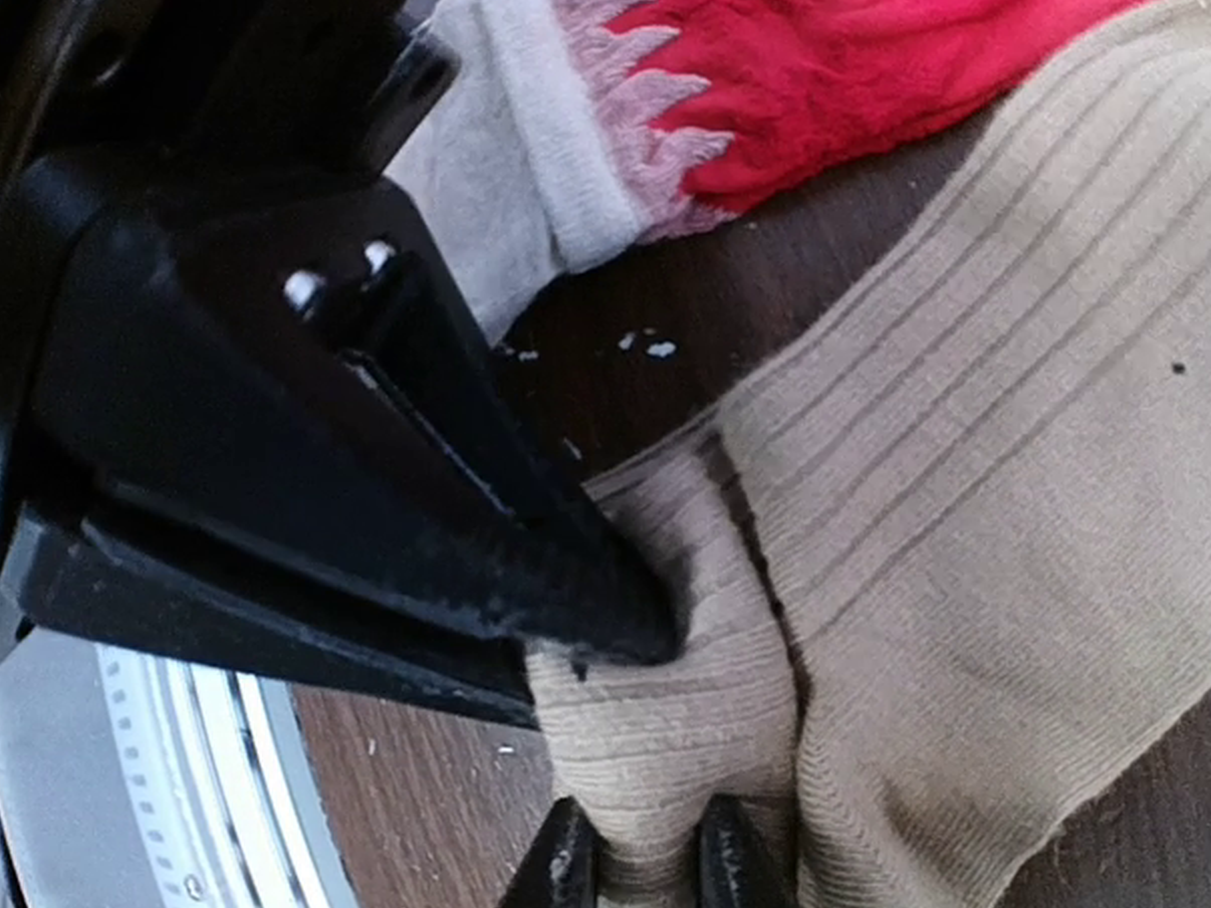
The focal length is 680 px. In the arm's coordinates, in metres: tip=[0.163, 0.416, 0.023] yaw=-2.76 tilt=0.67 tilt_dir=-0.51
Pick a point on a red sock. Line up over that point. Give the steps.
Red sock: pixel (868, 67)
Spot straight below the gripper: (646, 828)
Offset right in the image ~ 0.039 m
Offset up in the image ~ 0.116 m
Image right, in the arm's axes = (cos(yaw), sin(yaw)) = (cos(-2.76), sin(-2.76)) = (-0.928, -0.372)
Image up, in the arm's axes = (-sin(yaw), cos(yaw)) = (0.372, -0.928)
Move = offset right * image right + offset up * image up = 0.039 * (-0.928, -0.372) + 0.116 * (0.372, -0.928) = (0.007, -0.122) m
New position = tip + move = (0.163, 0.416) + (0.007, -0.122) = (0.170, 0.294) m
Length of the move = sqrt(0.007**2 + (-0.122)**2) = 0.122 m
Lined up to begin with (within 0.02 m)? 0.122 >= 0.02, so no
